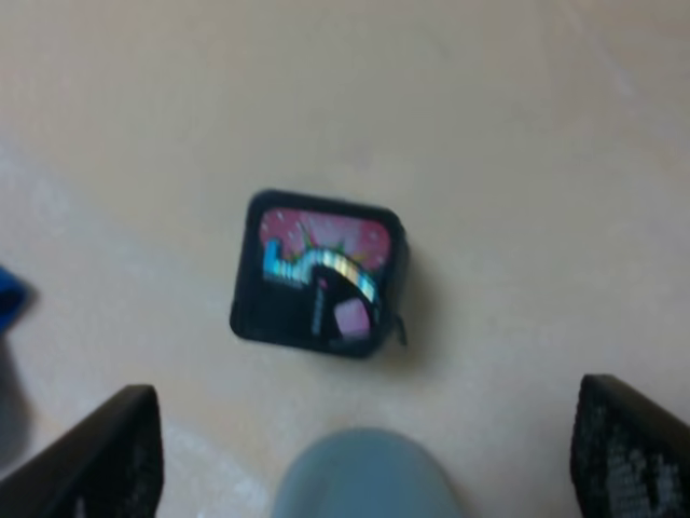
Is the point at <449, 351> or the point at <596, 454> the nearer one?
The point at <596, 454>

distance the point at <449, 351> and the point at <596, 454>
0.143 m

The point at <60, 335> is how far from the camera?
0.244 m

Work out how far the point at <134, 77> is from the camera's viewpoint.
0.235 m

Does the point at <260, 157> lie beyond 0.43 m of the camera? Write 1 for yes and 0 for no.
0

